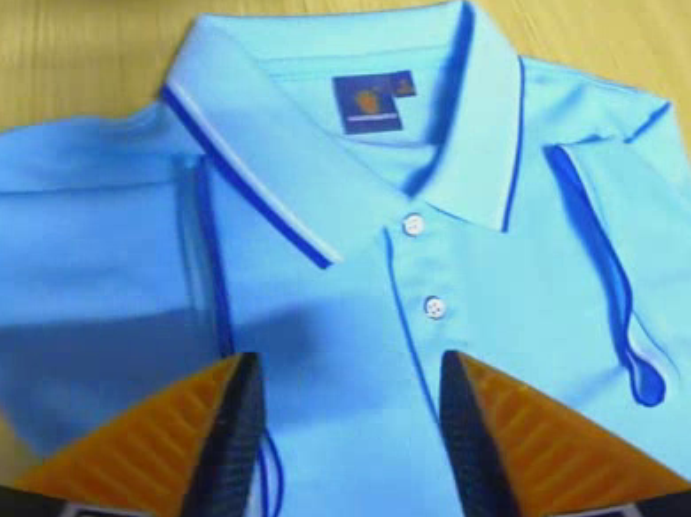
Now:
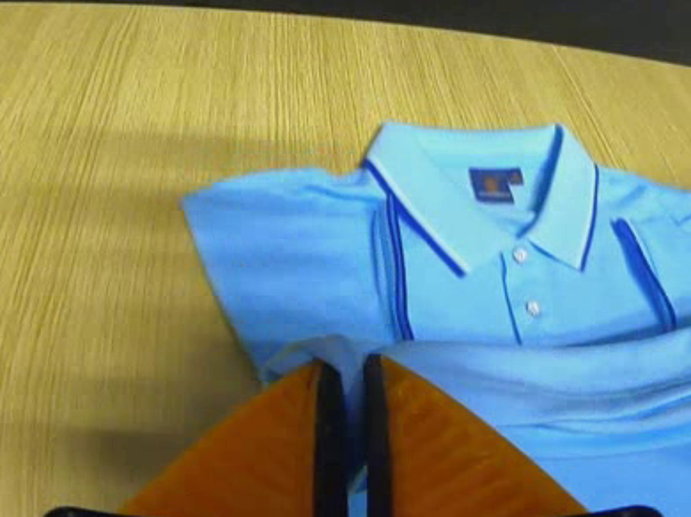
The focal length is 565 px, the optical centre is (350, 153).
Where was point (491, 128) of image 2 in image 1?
[367, 8]
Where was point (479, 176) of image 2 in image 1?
[349, 90]
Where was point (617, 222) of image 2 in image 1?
[551, 147]
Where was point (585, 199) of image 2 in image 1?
[507, 112]
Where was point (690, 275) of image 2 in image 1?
[646, 223]
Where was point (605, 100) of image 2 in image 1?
out of view
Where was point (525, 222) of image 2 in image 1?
[420, 164]
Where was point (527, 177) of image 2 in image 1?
[421, 85]
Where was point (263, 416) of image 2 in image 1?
on the gripper
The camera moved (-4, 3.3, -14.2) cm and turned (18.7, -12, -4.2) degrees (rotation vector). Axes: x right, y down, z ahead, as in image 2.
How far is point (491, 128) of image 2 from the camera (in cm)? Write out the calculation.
In image 1: (367, 8)
Lens distortion: too large to triangulate
Estimated depth ≈ 42.8 cm
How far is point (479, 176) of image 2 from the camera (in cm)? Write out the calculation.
In image 1: (349, 90)
Lens distortion: too large to triangulate
Estimated depth ≈ 38.3 cm
